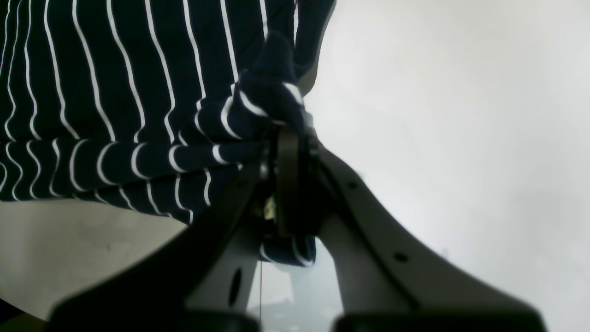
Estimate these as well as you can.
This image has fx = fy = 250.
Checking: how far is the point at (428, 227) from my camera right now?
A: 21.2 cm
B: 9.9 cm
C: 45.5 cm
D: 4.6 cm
A: 21.2 cm
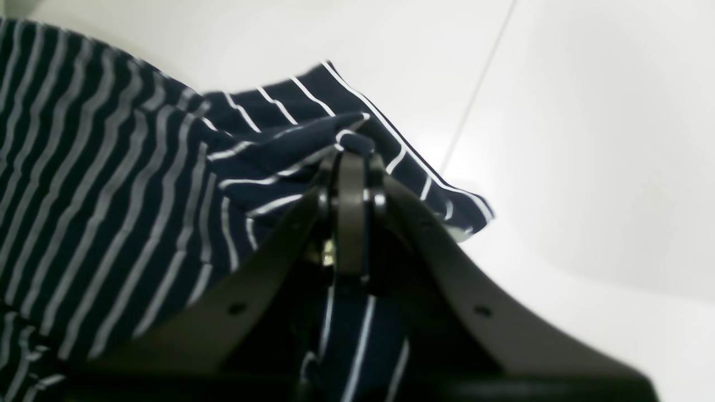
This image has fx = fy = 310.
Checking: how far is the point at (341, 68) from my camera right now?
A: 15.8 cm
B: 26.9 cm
B: 26.9 cm
